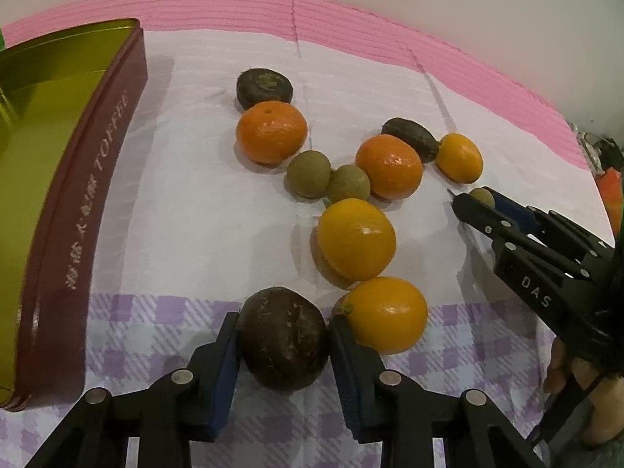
Moving the orange @ (x=354, y=233) horizontally to reach the cloth @ (x=200, y=227): right or left?
Answer: left
In the robot's view, is the orange @ (x=354, y=233) narrower than 7 cm? Write 1 for yes and 0 for no.
Answer: 1
Check this for me: is the dark fruit @ (x=282, y=330) narrower than 8 cm? Write 1 for yes and 0 for no.
Answer: 1
